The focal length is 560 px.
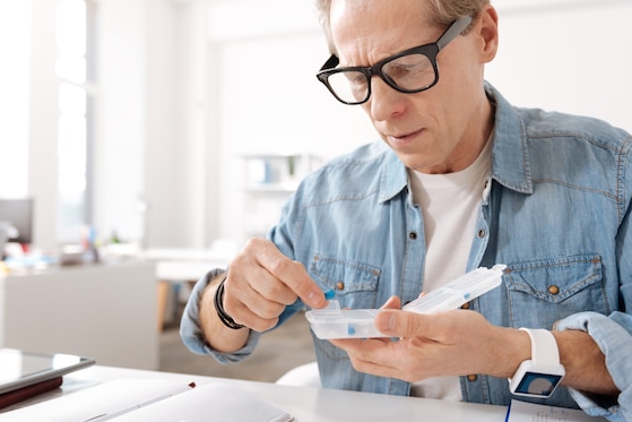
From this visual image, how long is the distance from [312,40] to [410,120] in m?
5.34

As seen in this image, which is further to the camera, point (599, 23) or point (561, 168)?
point (599, 23)

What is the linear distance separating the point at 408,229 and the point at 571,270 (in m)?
0.31

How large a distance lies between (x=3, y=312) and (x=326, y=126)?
4.22 metres

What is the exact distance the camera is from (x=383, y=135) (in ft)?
3.43

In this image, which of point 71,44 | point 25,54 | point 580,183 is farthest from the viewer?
point 71,44

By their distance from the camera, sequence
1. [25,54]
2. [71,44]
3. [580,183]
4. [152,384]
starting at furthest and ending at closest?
[71,44]
[25,54]
[580,183]
[152,384]

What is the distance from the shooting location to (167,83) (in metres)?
6.27

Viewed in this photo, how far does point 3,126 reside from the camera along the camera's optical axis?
449 cm

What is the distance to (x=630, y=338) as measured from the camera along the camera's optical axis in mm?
762

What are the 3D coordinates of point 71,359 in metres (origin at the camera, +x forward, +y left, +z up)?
(0.99, 0.43, -0.26)

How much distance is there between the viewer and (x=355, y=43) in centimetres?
97

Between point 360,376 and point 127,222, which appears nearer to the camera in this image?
point 360,376

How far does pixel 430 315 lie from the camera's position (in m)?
0.68

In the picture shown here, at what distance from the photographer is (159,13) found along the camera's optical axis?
610 cm

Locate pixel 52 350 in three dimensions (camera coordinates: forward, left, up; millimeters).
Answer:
(2415, 1122, -593)

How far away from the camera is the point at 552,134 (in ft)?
3.69

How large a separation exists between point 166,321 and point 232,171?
2.00 meters

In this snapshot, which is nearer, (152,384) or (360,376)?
(152,384)

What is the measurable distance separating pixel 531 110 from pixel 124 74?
537 cm

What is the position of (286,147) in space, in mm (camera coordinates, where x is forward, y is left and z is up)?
(6155, 321, 695)

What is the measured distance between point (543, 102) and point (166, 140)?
3939 mm

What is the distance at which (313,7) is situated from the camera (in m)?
1.16
